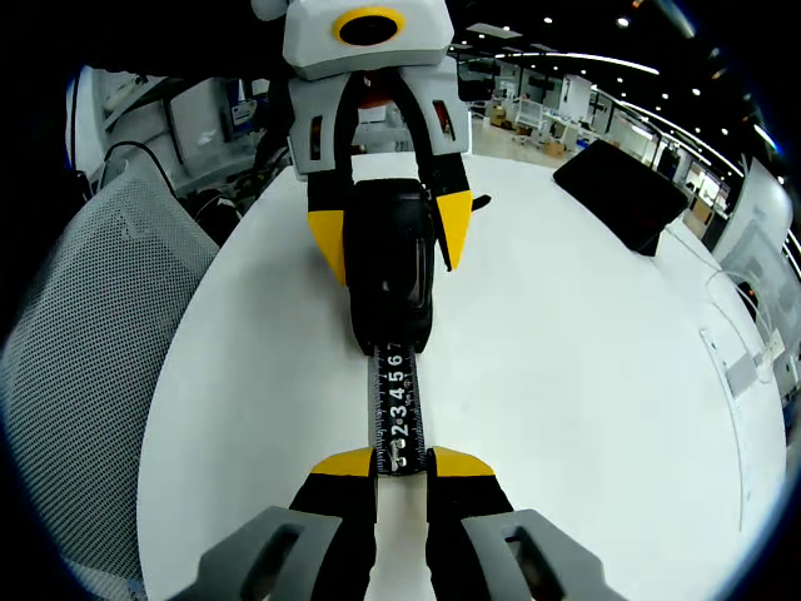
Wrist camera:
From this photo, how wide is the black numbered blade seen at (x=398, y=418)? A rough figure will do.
roughly 22 mm
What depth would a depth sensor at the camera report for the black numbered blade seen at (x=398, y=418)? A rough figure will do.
roughly 125 mm
